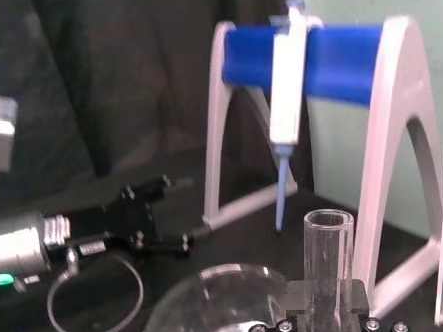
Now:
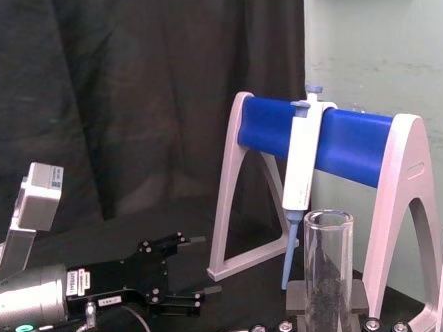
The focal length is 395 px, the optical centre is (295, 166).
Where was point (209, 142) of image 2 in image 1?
[200, 92]
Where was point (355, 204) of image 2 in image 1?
[357, 149]
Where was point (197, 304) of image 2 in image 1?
[185, 247]
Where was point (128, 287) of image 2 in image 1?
[110, 233]
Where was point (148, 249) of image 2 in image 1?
[132, 194]
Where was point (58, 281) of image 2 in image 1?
[33, 228]
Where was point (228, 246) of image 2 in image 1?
[222, 192]
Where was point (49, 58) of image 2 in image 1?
[16, 5]
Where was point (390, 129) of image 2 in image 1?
[381, 37]
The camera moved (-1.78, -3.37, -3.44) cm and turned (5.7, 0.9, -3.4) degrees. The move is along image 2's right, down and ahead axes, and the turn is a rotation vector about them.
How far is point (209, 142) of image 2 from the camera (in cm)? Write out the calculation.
In image 1: (200, 92)
Lens distortion: small
Corrected for the turn = (200, 92) rotated by (-5.7, -0.9, 3.4) degrees = (198, 126)
Disparity in y = 126 − 142 = -16 px
Pixels from centre = 126 − 166 = -40 px
Depth = (focal length × move down − pixels from centre × move ahead) ÷ disparity = (395 × (-3.37) − (-40) × (-3.44)) ÷ (-16) = (-1331.15 − 137.6) ÷ (-16) = -1468.75 ÷ (-16) = 91.8 cm
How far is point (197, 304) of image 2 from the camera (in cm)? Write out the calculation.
In image 1: (185, 247)
Lens distortion: small
Corrected for the turn = (185, 247) rotated by (-5.7, -0.9, 3.4) degrees = (169, 282)
Disparity in x = 169 − 197 = -28 px
Pixels from centre = 169 − 295 = -126 px
Depth = (focal length × move right − pixels from centre × move ahead) ÷ disparity = (395 × (-1.78) − (-126) × (-3.44)) ÷ (-28) = (-703.1 − 433.44) ÷ (-28) = -1136.54 ÷ (-28) = 40.6 cm
